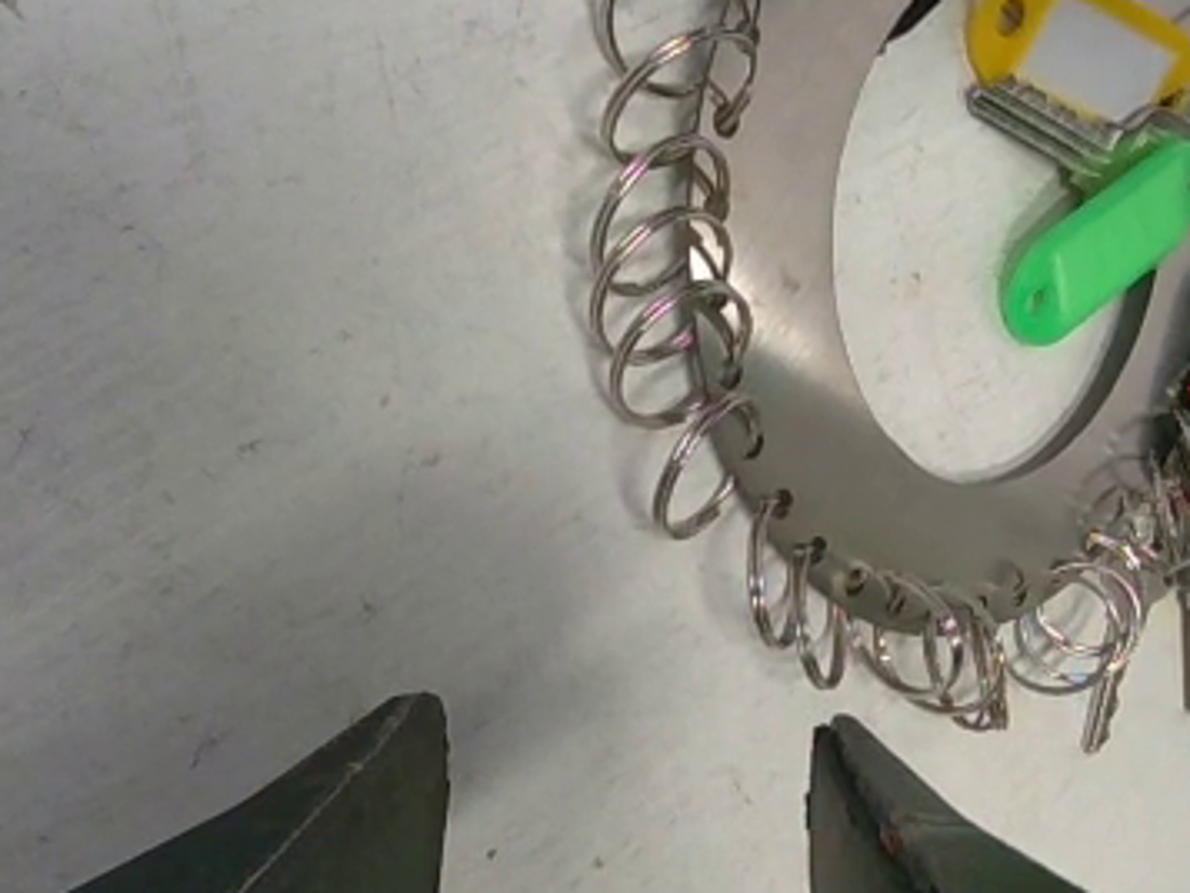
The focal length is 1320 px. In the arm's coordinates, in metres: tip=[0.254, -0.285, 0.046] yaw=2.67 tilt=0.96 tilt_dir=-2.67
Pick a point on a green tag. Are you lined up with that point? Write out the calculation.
Green tag: pixel (1128, 228)
Spot straight below the gripper: (478, 683)
Error right in the image ~ 0.125 m
Error up in the image ~ 0.066 m
Image right, in the arm's axes = (cos(yaw), sin(yaw)) = (cos(2.67), sin(2.67)) = (-0.891, 0.454)
Image up, in the arm's axes = (-sin(yaw), cos(yaw)) = (-0.454, -0.891)
Move = error right * image right + error up * image up = 0.125 * (-0.891, 0.454) + 0.066 * (-0.454, -0.891) = (-0.141, -0.002) m
Goal = tip + move = (0.254, -0.285) + (-0.141, -0.002) = (0.113, -0.287) m
Length of the move = sqrt((-0.141)**2 + (-0.002)**2) = 0.141 m
Lined up (within 0.02 m)? 0.141 >= 0.02, so no
